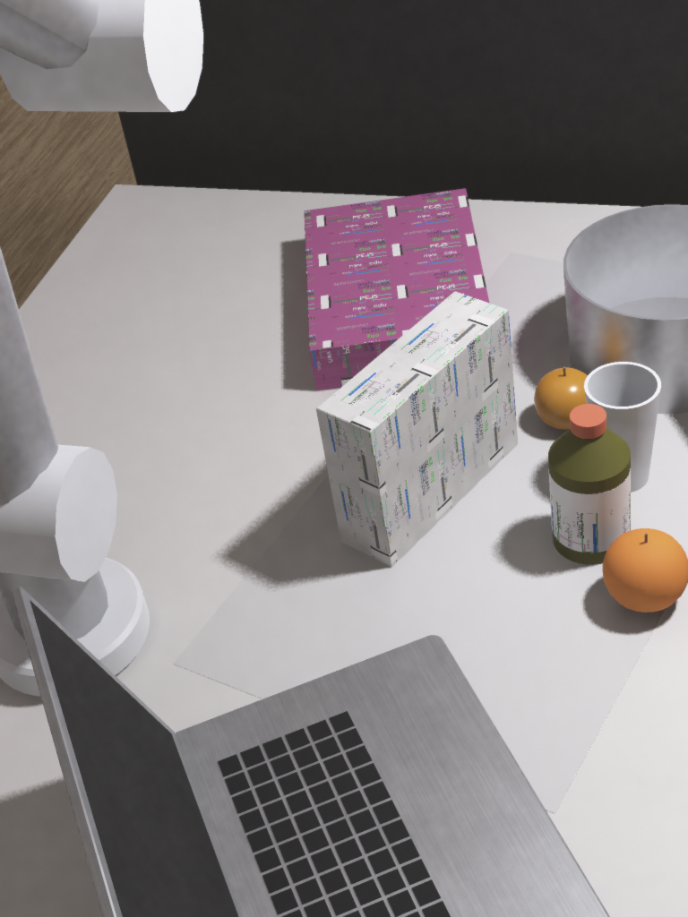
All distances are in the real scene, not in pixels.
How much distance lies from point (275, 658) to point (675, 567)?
1.129ft

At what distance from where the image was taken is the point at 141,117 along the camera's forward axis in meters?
1.891

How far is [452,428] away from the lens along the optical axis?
1.278 metres

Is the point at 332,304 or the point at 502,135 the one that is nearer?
the point at 332,304

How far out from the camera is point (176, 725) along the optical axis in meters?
1.177

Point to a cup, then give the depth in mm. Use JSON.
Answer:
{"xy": [632, 419], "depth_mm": 1245}

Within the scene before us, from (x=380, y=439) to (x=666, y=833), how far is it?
386mm

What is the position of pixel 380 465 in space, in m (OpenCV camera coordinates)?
(0.031, 0.006, 1.207)

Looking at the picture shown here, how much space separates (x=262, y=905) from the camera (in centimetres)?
102.5

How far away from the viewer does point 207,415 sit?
4.872ft

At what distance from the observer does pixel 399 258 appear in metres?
1.561

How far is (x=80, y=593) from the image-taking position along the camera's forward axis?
1196 mm

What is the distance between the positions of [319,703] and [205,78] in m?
0.966

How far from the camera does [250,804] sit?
1092 millimetres

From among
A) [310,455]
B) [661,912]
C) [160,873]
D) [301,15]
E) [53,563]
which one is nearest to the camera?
[160,873]

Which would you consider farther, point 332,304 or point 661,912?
point 332,304

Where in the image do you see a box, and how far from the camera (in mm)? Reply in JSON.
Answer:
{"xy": [382, 275], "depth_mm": 1540}

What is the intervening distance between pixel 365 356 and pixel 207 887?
2.086 feet

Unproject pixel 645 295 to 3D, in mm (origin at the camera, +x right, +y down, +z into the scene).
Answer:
(323, -175, 1526)
